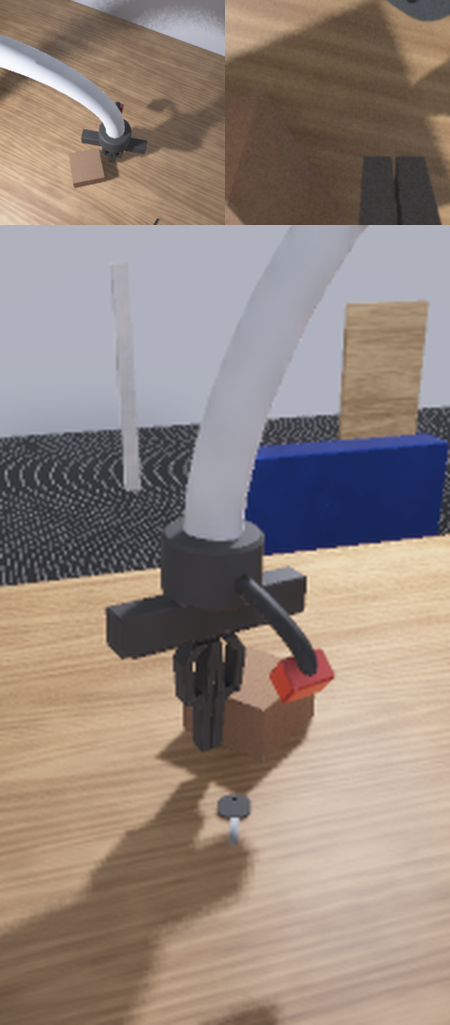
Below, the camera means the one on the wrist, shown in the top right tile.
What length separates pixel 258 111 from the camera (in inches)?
5.42

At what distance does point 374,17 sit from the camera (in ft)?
0.432

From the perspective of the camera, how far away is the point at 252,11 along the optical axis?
13.1cm

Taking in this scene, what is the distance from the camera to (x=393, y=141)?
159mm

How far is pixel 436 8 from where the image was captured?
0.127 metres
